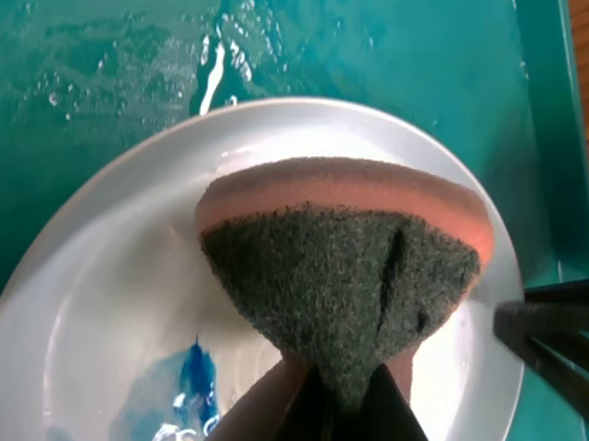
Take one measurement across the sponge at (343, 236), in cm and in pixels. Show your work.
Real span ≈ 4.3 cm
Opposite edges: (255, 325), (411, 169)
Apparent span = √((411 - 255)² + (325 - 169)²) = 221 px
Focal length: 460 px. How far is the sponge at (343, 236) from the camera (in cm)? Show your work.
Distance from the camera = focal length × real span / apparent span = 460 × 4.3 / 221 = 9.0 cm
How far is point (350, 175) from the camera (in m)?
0.087
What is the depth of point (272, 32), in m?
0.155
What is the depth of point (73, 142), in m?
0.134
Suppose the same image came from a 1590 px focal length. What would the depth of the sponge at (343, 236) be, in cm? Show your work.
Distance from the camera = focal length × real span / apparent span = 1590 × 4.3 / 221 = 30.9 cm
